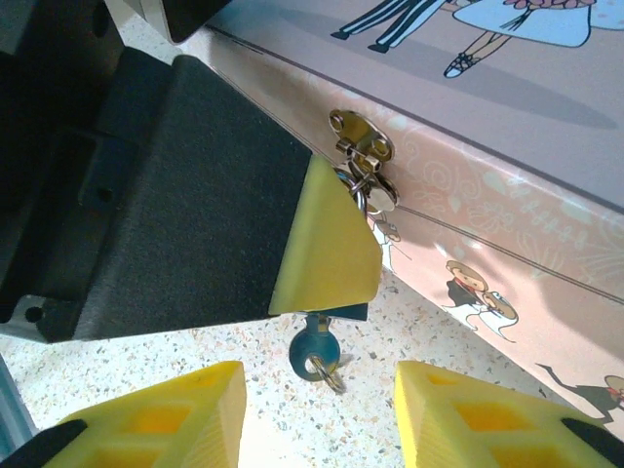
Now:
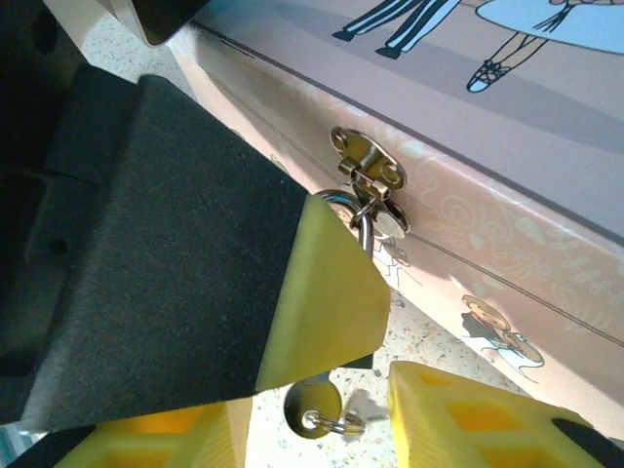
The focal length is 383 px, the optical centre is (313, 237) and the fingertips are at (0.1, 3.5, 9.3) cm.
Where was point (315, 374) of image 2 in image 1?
[317, 310]
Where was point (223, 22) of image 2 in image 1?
[234, 26]
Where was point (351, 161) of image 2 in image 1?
[347, 140]
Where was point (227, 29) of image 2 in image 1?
[238, 31]
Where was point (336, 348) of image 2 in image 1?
[335, 289]
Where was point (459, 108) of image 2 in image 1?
[437, 90]
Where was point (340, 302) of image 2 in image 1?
[338, 245]
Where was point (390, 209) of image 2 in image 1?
[381, 182]
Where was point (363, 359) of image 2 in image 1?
[357, 306]
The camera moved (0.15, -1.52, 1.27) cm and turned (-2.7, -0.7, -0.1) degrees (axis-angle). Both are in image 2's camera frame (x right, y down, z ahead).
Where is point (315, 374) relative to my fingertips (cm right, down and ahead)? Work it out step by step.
Match in image 1: (317, 310)
Lens distortion: small
With the camera's turn undone = (317, 310) rotated by (2.7, 0.7, 0.1) degrees = (322, 291)
Parallax in y = 291 - 374 = -83 px
Pixels from centre = 291 - 237 = 54 px
Depth = (focal length * move down - pixels from centre * move ahead) / parallax = (383 * (-1.52) - 54 * 1.27) / (-83) = (-582.16 - 68.58) / (-83) = -650.74 / (-83) = 7.8 cm
Right of the camera = (x - centre x) * depth / focal length = (315 - 313) * 7.8 / 383 = 0.0 cm
Down from the camera = (y - centre y) * depth / focal length = (374 - 237) * 7.8 / 383 = 2.8 cm
Offset = (right, down, depth) - fingertips = (0.0, 2.8, 7.8) - (0.1, 3.5, 9.3) = (-0.1, -0.7, -1.5) cm
Would the fingertips close on that exact spot? maybe
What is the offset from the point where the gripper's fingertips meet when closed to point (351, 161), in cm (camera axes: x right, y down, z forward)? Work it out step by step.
Match in image 1: (347, 140)
Lens distortion: small
With the camera's turn undone = (347, 140) rotated by (2.7, 0.7, 0.1) degrees = (352, 120)
Parallax in y = 120 - 161 = -41 px
Pixels from centre = 120 - 237 = -117 px
Depth = (focal length * move down - pixels from centre * move ahead) / parallax = (383 * (-1.52) - (-117) * 1.27) / (-41) = (-582.16 - (-148.59)) / (-41) = -433.57 / (-41) = 10.6 cm
Right of the camera = (x - centre x) * depth / focal length = (351 - 313) * 10.6 / 383 = 1.1 cm
Down from the camera = (y - centre y) * depth / focal length = (161 - 237) * 10.6 / 383 = -2.1 cm
Offset = (right, down, depth) - fingertips = (1.1, -2.1, 10.6) - (0.1, 3.5, 9.3) = (1.0, -5.6, 1.3) cm
Would the fingertips close on that exact spot? no
